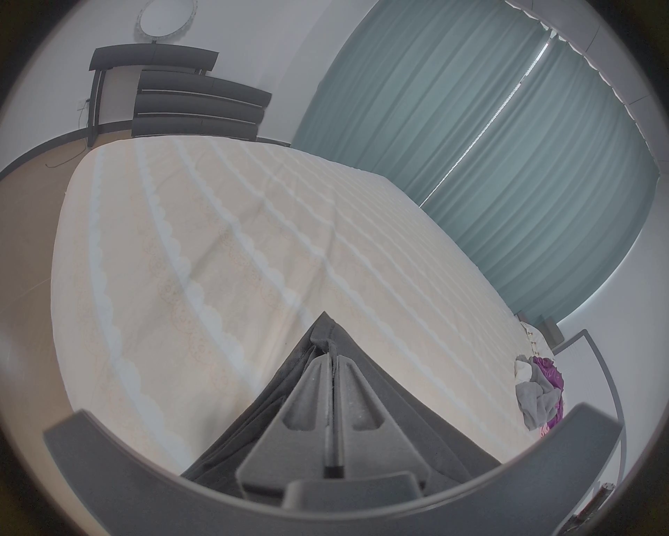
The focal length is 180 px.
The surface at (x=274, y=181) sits three hundred twenty-three millimetres from the camera.
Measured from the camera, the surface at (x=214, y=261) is one hundred fifty-nine millimetres away.
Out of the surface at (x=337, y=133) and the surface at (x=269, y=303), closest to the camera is the surface at (x=269, y=303).
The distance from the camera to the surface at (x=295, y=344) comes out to one hundred fifty-two millimetres.
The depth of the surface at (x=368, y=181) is seven hundred seventy-two millimetres.
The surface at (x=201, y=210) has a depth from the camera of one hundred eighty-seven millimetres.
